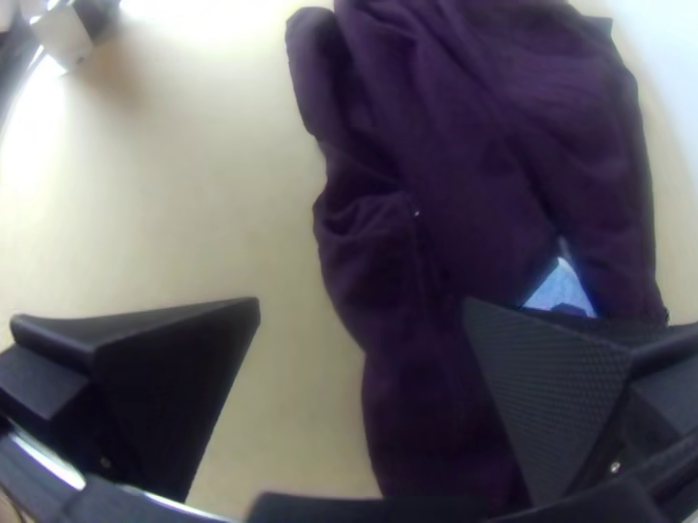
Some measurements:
1. Which lies at a shorter distance from the camera: pixel [346, 490] or pixel [253, 136]?
pixel [346, 490]
2. Camera-to-pixel [237, 235] range, in cm? Round it. Just the number.
17
3. Which one is closer to the lens, pixel [467, 197] or pixel [205, 129], in this image?
pixel [467, 197]
